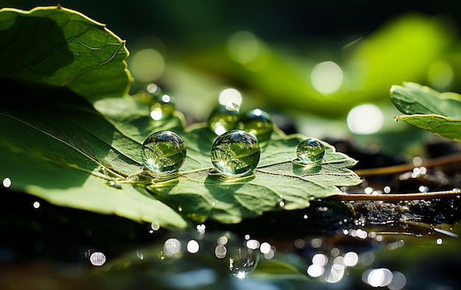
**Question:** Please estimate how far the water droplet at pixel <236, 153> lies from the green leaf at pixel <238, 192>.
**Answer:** About 6 millimetres

